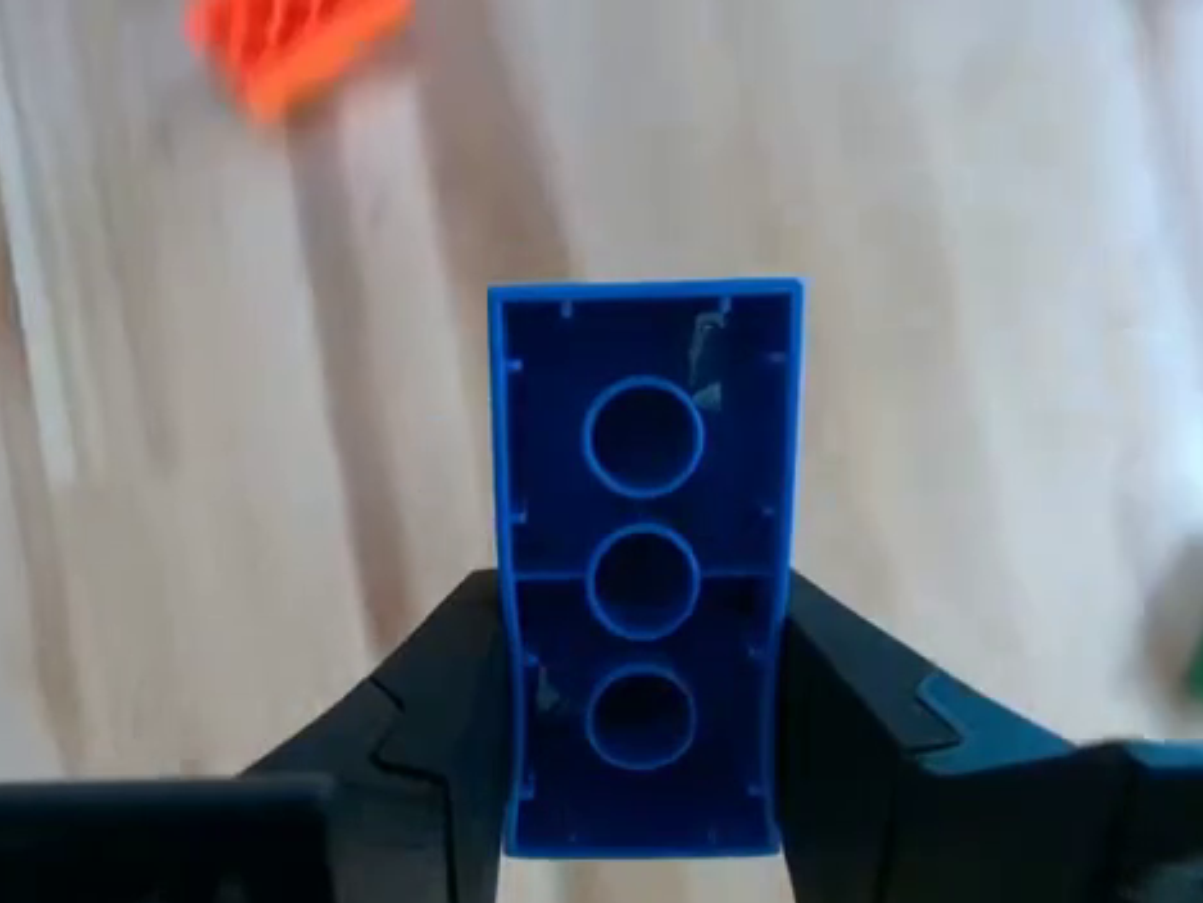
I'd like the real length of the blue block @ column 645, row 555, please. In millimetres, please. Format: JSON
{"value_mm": 61}

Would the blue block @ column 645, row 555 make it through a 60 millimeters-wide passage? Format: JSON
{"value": true}

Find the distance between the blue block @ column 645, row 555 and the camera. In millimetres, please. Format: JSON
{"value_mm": 91}

